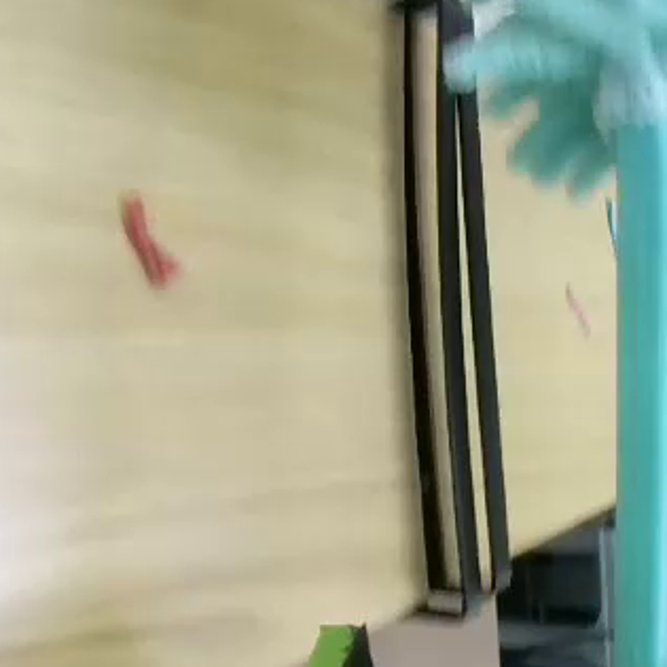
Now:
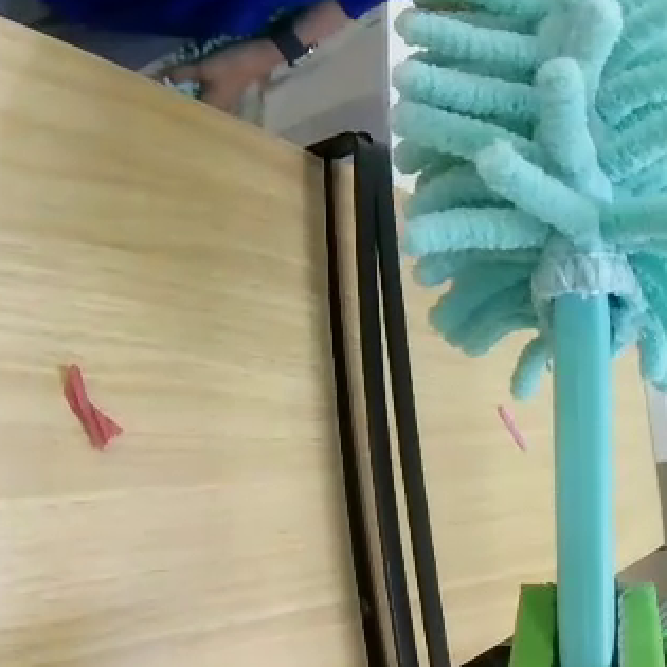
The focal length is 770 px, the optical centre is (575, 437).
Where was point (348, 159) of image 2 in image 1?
[431, 20]
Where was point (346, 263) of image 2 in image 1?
[423, 124]
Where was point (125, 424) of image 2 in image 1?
[185, 264]
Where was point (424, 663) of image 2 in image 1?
[484, 546]
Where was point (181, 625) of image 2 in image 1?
[234, 487]
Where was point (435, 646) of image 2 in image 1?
[495, 529]
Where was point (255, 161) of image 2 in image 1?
[334, 13]
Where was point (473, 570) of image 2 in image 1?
[533, 454]
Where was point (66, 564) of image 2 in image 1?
[115, 414]
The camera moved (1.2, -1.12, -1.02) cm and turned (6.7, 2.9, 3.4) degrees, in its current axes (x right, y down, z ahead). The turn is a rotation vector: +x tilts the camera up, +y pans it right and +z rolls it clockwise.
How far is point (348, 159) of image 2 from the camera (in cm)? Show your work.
In image 1: (431, 20)
Lens distortion: too large to triangulate
Depth by eye ≈ 25.4 cm
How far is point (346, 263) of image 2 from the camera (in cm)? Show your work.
In image 1: (423, 124)
Lens distortion: too large to triangulate
Depth by eye ≈ 25.0 cm
